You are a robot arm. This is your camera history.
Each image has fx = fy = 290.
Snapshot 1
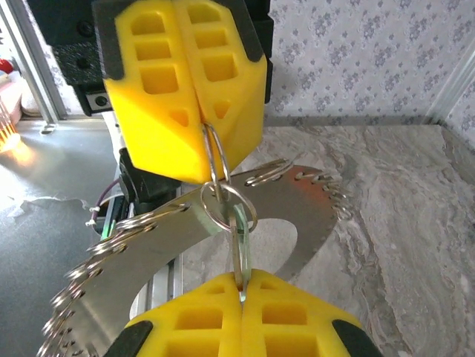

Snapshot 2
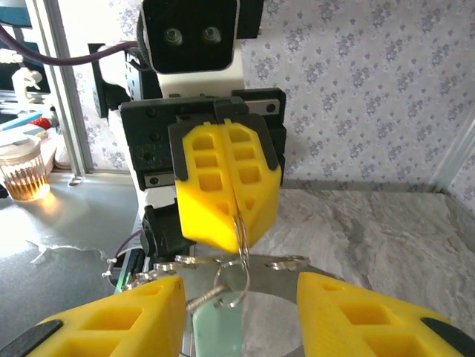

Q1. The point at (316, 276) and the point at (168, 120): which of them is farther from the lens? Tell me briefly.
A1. The point at (168, 120) is farther.

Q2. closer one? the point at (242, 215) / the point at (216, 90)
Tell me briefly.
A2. The point at (242, 215) is nearer.

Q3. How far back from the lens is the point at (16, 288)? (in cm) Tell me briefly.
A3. About 46.9 centimetres.

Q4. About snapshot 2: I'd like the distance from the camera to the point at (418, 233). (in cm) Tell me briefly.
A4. Estimated at 68.1 centimetres.

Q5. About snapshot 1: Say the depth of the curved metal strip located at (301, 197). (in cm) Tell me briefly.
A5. I'd estimate 12.1 centimetres.

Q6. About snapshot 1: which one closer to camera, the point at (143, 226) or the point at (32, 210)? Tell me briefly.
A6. Looks like the point at (143, 226).

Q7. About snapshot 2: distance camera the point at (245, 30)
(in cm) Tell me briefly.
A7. Roughly 14.5 centimetres from the viewpoint.

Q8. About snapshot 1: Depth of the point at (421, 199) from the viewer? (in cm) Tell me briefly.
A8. The point at (421, 199) sits about 58.8 centimetres away.

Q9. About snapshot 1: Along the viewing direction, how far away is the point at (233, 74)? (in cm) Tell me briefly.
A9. Depth: 9.5 centimetres.

